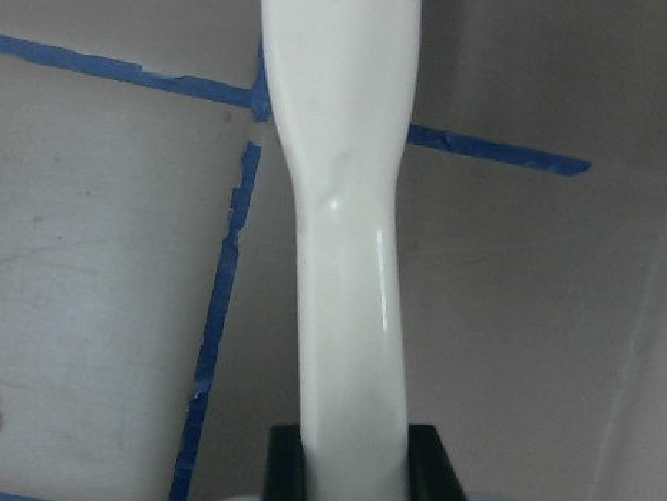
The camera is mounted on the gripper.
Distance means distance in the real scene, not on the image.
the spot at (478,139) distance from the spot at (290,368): 0.162 meters
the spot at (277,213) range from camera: 0.357 meters
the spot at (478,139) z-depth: 0.365 meters
